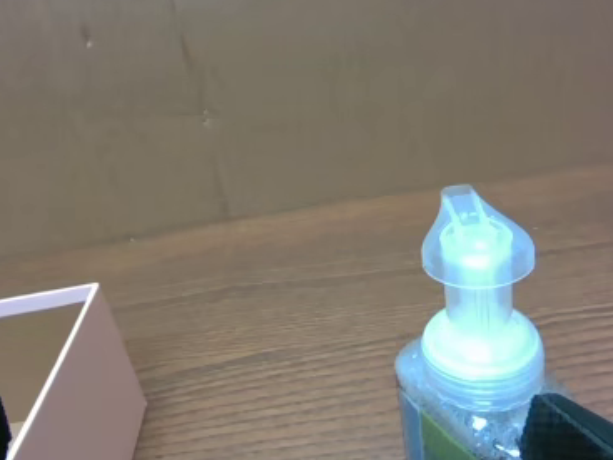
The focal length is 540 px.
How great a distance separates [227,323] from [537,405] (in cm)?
38.0

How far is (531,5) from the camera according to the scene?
0.543m

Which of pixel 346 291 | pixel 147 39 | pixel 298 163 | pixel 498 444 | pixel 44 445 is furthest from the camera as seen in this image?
pixel 298 163

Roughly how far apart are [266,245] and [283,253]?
0.030 metres

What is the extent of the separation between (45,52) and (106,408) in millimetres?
405

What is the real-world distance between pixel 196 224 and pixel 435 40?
33.0 cm

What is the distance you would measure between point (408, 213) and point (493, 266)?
1.273 ft

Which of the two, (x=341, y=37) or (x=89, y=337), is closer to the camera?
(x=89, y=337)

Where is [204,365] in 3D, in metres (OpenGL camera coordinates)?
(-0.079, -0.104, -0.411)

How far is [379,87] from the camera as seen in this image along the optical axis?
1.883 feet

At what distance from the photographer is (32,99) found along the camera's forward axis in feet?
1.861

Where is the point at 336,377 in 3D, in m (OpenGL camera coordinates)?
(0.020, -0.102, -0.378)

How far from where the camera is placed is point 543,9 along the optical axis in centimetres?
54.5

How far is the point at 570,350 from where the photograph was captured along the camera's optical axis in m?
0.366

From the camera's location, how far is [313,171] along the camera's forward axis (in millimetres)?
614

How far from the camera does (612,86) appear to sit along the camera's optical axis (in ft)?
1.902

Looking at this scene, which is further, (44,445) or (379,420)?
(379,420)

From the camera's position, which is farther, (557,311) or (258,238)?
(258,238)

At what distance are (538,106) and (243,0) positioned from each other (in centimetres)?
32.4

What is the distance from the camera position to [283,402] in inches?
14.33

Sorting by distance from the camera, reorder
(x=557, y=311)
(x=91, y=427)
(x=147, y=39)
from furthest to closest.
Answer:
(x=147, y=39) → (x=557, y=311) → (x=91, y=427)

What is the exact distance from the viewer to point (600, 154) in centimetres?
61.3

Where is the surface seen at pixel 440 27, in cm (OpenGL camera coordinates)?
(13.1, 20.0, -54.8)
